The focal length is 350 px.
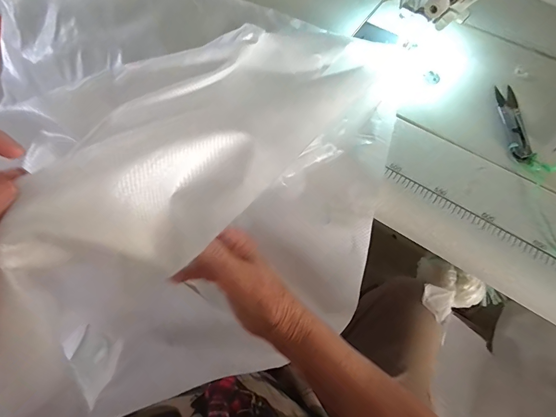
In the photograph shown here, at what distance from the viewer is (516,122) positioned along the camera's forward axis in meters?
0.379

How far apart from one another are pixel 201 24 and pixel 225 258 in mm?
315

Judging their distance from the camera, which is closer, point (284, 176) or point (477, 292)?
point (284, 176)

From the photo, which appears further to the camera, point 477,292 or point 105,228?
point 477,292

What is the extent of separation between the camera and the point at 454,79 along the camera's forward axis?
41.1 centimetres

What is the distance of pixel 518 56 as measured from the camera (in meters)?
0.420

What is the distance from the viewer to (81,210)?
22.2cm

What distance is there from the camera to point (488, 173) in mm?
354

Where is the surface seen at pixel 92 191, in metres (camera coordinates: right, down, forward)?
(-0.119, -0.011, 0.225)

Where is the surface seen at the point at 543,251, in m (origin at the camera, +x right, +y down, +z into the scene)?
(0.244, 0.040, 0.322)

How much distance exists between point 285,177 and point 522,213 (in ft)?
0.753

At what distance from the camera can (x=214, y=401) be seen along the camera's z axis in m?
0.314

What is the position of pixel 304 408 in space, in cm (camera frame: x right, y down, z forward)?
(2.9, 21.7, 38.2)

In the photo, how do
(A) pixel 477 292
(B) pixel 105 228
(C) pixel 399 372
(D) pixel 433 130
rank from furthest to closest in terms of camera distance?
1. (A) pixel 477 292
2. (C) pixel 399 372
3. (D) pixel 433 130
4. (B) pixel 105 228

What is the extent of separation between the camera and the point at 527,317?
28.50 inches

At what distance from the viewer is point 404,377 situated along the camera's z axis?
438mm

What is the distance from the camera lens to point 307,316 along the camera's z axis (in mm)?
291

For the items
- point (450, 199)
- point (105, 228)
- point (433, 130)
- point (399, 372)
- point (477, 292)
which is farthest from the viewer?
point (477, 292)

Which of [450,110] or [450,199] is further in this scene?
[450,110]

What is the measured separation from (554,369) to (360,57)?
2.279 ft

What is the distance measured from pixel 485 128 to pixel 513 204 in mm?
96

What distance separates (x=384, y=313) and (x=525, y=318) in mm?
429

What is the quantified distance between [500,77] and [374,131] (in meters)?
0.175
